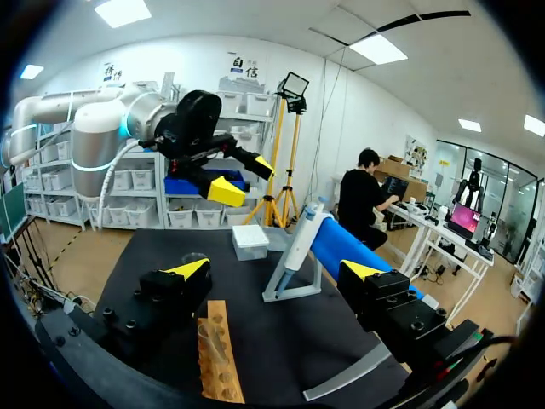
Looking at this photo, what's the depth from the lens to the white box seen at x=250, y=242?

56.6 cm

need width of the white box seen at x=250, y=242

11.4 cm

